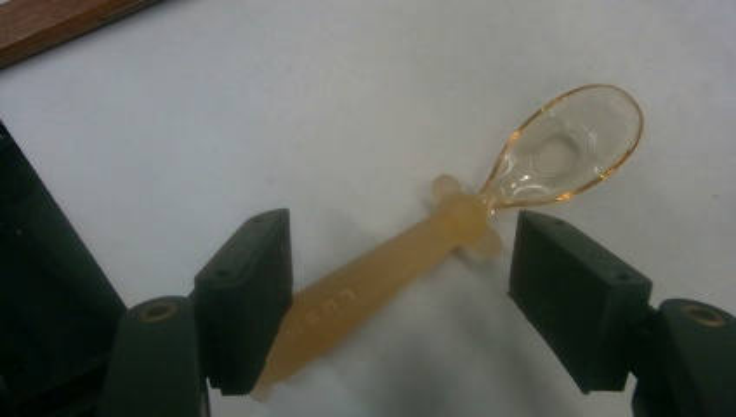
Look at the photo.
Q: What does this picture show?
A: A translucent amber spoon lies on a white surface, with two dark gripper fingers reaching in from the bottom of the view.
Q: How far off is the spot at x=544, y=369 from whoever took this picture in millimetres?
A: approximately 109 millimeters
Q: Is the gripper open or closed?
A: The gripper is open.
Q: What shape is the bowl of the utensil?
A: A rounded oval
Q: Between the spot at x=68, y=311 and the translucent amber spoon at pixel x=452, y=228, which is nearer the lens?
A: the translucent amber spoon at pixel x=452, y=228
